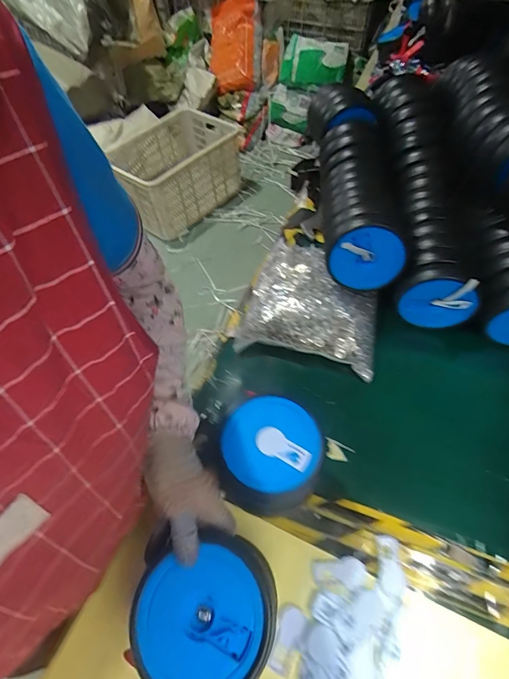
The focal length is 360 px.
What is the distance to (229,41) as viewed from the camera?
2229 millimetres

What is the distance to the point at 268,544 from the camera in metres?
0.479

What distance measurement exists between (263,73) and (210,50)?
43.2 centimetres

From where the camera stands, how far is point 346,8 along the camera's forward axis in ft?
6.455

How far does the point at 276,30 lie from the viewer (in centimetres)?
213.7

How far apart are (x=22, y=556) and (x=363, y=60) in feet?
8.015

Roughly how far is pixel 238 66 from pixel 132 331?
251.3 centimetres

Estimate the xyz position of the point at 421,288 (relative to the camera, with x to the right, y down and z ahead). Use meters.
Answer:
(0.270, -0.083, 0.587)

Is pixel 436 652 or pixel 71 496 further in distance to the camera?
pixel 436 652

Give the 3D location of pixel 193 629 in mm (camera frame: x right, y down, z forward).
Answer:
(-56, 267, 335)

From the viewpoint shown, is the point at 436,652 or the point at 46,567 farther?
the point at 436,652

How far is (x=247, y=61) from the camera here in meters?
2.138

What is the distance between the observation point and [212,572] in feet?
1.151

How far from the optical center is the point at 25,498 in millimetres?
234

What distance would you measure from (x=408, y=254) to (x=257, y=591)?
1.711 ft

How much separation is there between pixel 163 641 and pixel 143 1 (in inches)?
112.44

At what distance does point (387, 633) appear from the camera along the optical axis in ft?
1.380

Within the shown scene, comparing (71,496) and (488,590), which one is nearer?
(71,496)

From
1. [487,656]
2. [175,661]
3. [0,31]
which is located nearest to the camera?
[0,31]

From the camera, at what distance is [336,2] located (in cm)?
194.6

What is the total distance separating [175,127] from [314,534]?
2.134 metres

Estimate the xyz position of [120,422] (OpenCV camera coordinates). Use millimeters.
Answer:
(-102, 63, 277)

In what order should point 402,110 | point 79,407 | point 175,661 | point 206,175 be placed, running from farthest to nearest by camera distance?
point 206,175 > point 402,110 > point 175,661 > point 79,407
